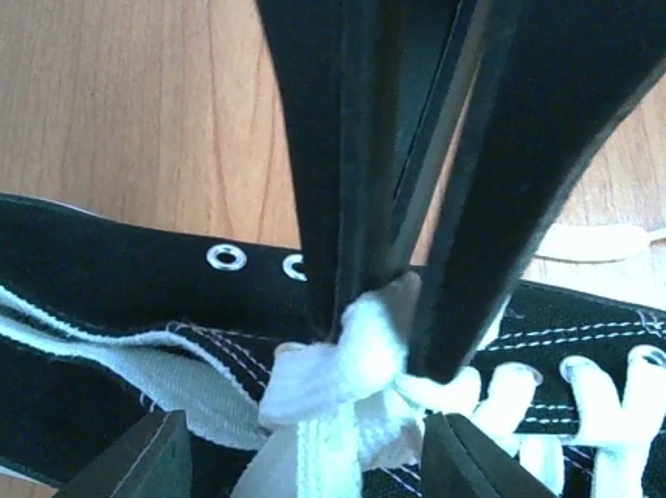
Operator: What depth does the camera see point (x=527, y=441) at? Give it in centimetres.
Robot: 12.2 centimetres.
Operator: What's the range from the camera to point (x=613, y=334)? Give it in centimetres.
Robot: 14.5 centimetres.
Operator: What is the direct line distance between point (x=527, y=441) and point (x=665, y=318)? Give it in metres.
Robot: 0.055 metres.
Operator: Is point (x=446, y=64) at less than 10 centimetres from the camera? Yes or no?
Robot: Yes.
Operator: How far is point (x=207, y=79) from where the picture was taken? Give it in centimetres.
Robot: 19.6 centimetres.
